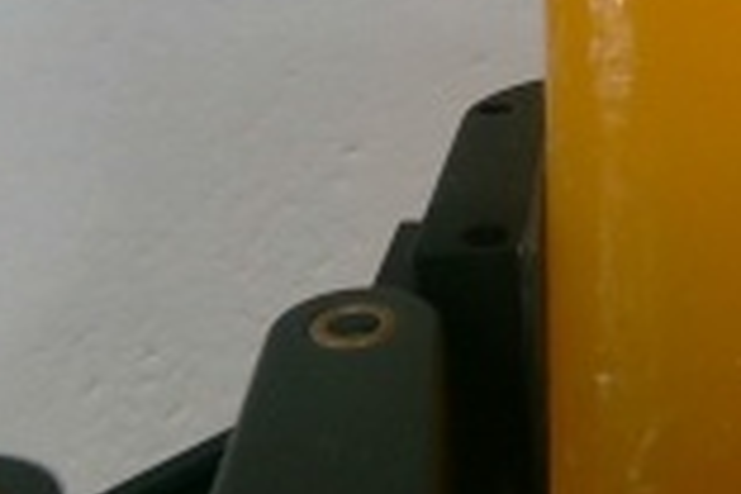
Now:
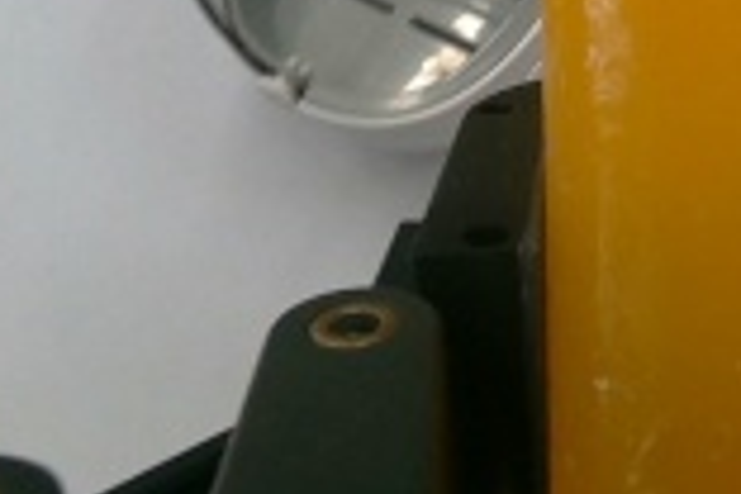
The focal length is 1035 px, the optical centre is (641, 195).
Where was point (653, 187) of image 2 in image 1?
moved
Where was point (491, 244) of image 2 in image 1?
on the gripper
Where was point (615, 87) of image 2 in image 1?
moved
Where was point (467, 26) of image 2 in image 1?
out of view
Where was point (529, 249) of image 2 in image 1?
on the gripper
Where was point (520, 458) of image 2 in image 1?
on the gripper
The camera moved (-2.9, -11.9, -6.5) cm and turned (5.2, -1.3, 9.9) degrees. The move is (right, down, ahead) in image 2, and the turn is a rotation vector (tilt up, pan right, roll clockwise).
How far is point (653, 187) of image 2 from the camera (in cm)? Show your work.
Same point in image 1: it moved, so can't triangulate
Estimated depth ≈ 8.1 cm
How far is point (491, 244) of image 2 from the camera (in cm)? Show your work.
Same point in image 1: it moves with the camera, so can't triangulate
Estimated depth ≈ 8.4 cm
